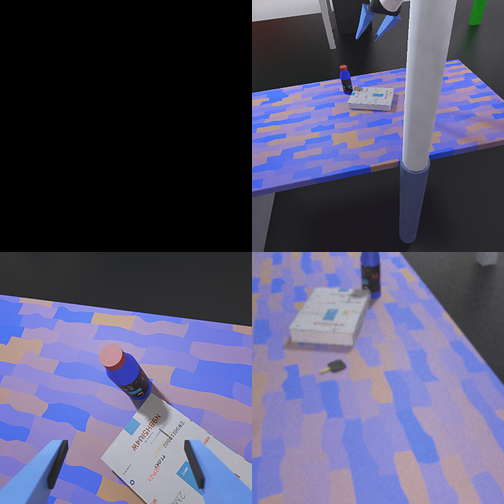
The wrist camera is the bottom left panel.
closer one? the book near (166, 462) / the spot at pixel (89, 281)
Pretty sure it's the book near (166, 462).

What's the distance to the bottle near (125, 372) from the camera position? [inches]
The camera is 13.0 in from the bottle near (125, 372).

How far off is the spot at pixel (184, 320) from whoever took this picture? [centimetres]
I'd estimate 44.5 cm.

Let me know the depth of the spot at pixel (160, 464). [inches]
Somewhere near 13.8 in.

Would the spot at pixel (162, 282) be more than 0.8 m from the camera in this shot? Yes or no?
yes

